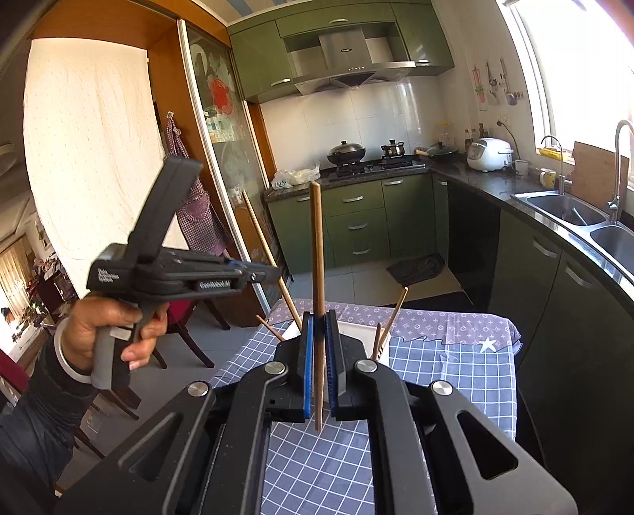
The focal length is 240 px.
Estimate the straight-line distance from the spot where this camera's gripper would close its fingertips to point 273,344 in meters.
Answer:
0.455

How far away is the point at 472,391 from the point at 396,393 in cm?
38.7

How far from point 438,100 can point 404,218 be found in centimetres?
128.4

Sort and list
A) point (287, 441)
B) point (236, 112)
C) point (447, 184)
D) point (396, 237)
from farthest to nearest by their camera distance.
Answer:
point (396, 237) > point (236, 112) > point (447, 184) > point (287, 441)

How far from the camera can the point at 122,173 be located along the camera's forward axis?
32.56 inches

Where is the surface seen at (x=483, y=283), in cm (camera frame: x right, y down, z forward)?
(92.7, 11.9, 111.2)

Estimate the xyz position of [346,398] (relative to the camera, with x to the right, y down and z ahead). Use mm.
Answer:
(10, 43, 68)

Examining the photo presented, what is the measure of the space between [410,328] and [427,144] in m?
2.096

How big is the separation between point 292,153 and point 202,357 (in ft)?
6.100

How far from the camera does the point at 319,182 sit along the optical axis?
1.823m

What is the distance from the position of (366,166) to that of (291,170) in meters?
0.634

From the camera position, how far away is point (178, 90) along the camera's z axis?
955 millimetres

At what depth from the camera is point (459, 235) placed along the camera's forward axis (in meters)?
1.345

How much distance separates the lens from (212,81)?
1.165 m

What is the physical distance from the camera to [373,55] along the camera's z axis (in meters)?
1.570

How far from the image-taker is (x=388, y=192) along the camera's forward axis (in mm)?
1700

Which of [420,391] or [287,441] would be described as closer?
[420,391]

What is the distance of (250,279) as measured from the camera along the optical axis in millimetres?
216

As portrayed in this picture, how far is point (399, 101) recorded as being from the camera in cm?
178.9

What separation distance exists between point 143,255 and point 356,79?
204.8 cm

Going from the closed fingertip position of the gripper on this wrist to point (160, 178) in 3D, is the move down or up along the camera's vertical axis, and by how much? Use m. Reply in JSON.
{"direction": "up", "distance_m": 0.094}

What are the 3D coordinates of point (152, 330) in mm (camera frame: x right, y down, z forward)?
(-140, 60, 171)

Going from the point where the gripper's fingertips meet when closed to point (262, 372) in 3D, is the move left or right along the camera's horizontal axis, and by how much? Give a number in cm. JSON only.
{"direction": "left", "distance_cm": 1.9}

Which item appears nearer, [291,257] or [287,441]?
[287,441]

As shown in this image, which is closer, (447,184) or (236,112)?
(447,184)

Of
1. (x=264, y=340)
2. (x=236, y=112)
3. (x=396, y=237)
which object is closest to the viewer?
(x=264, y=340)

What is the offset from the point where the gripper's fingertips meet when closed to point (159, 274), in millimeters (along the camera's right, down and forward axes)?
(-103, -28, 9)
